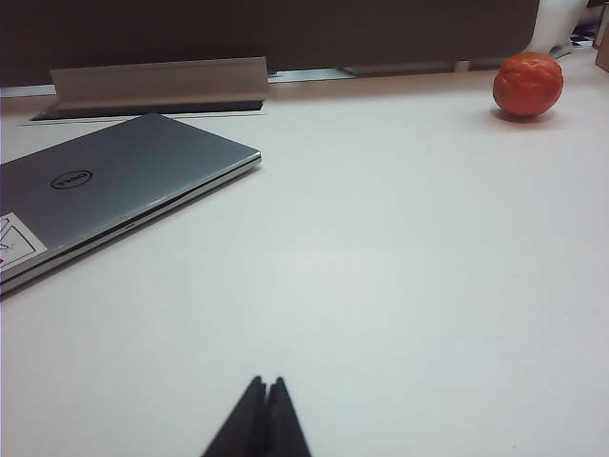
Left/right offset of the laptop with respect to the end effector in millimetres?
left: 224 millimetres

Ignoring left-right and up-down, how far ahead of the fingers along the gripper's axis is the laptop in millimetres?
307 millimetres

